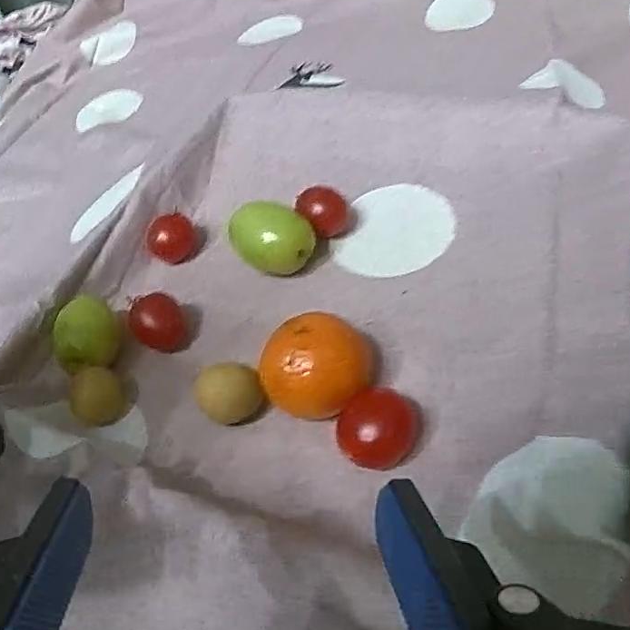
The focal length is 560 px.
If the gripper were directly over the green fruit at (270, 236) but should be over the red tomato at (380, 420), which way should it shift to correct the error, left or right?
right
If the red tomato at (380, 420) is handed over to where the green fruit at (270, 236) sits, which way does it travel in the image, left or right?
left
